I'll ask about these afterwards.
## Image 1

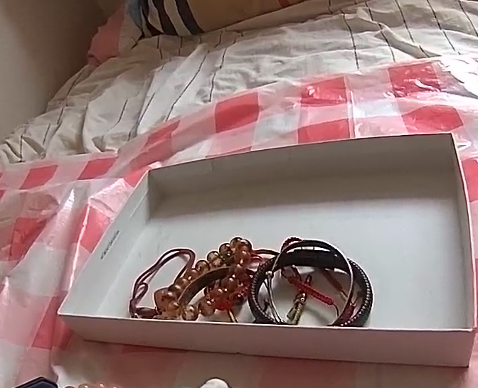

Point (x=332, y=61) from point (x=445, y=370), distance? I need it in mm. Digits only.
515

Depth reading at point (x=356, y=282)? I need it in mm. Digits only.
277

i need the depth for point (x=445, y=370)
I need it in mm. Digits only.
207

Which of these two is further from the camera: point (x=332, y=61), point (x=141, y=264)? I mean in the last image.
point (x=332, y=61)

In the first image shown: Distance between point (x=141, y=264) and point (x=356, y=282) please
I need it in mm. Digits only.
192

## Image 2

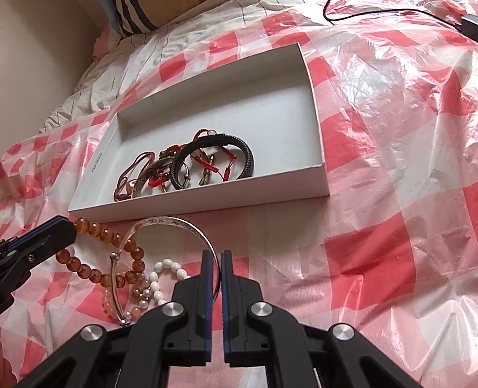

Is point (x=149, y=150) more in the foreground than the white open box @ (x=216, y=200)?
No

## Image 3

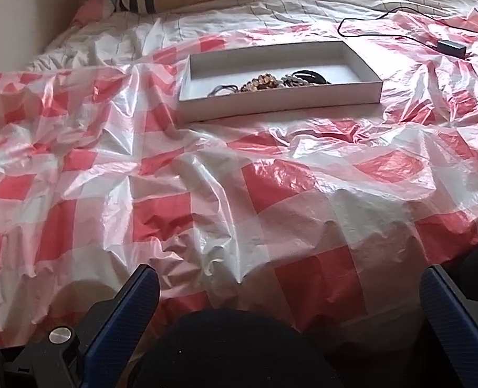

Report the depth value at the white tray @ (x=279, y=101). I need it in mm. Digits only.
427

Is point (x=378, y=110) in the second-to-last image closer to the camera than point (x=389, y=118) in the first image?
Yes

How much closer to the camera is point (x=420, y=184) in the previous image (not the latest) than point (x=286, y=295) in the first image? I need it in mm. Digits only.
150

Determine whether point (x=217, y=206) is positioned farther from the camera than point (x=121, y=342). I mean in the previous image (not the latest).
Yes

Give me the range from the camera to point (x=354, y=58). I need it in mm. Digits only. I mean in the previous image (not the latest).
235

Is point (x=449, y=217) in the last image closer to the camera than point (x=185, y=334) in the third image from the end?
Yes

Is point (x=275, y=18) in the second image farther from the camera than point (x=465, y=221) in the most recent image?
Yes

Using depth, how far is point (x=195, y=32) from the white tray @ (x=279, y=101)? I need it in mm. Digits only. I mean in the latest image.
538

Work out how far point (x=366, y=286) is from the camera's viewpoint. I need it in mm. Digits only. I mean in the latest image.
211

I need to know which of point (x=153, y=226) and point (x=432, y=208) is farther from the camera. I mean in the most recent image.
point (x=153, y=226)

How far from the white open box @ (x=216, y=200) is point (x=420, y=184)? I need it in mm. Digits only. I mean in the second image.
153

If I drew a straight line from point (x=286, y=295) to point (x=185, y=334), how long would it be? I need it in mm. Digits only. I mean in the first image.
73

